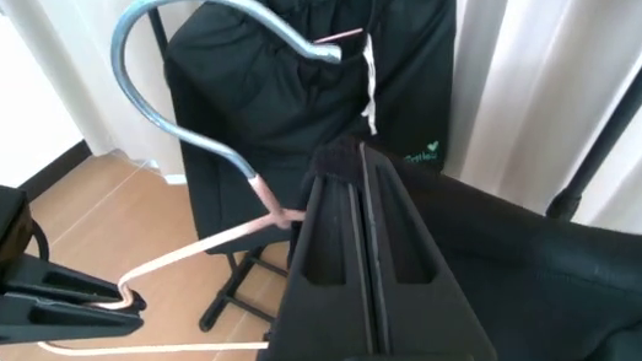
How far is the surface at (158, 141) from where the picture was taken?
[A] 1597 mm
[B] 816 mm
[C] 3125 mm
[A] 1597 mm
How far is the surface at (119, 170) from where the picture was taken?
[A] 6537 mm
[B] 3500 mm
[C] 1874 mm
[C] 1874 mm
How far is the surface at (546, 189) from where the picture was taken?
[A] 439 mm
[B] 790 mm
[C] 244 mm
[B] 790 mm
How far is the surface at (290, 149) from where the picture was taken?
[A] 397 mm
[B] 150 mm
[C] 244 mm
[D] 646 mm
[D] 646 mm
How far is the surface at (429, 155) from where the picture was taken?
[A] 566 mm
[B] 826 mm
[B] 826 mm
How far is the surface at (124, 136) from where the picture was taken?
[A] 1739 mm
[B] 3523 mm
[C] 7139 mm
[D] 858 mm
[A] 1739 mm
